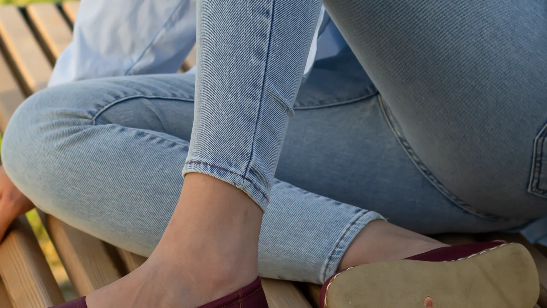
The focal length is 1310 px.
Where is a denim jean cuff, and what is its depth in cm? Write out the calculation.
Location: (228, 178)
Opposite edges: (186, 160), (267, 198)
Apparent size = sqrt((267 - 186)^2 + (198 - 160)^2) = 89 px
Actual size: about 7.5 cm
Distance from the camera = focal length * actual size / apparent size = 1310 * 7.5 / 89 = 110.4 cm
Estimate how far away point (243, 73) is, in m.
1.102
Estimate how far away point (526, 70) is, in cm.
123.5
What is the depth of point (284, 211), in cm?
130.7
